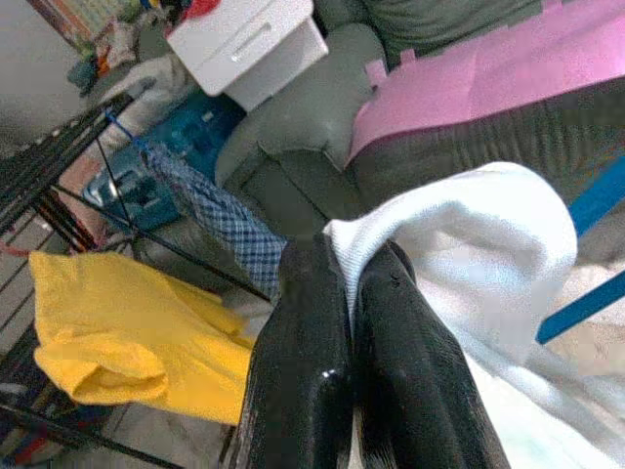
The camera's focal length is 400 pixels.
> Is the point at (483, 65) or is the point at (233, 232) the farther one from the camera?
point at (483, 65)
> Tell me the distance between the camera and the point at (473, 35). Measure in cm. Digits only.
94.4
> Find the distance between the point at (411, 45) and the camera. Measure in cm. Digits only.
102.2
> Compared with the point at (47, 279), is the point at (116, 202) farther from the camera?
yep
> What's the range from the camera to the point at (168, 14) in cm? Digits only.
119.7
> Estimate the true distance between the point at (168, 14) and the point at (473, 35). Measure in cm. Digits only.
89.2
